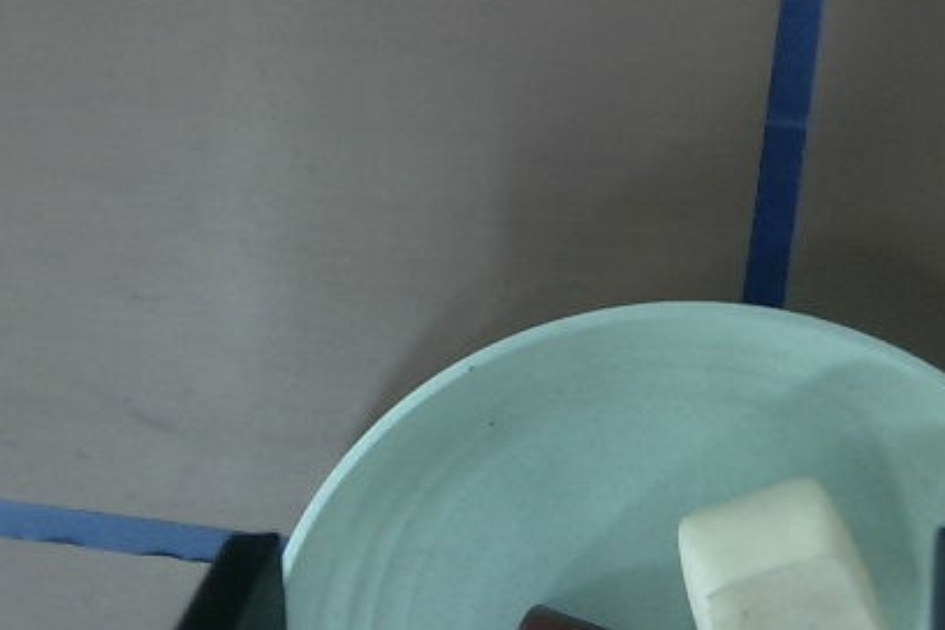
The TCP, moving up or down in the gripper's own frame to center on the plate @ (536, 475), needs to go 1in down.
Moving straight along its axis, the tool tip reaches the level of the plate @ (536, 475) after 4in.
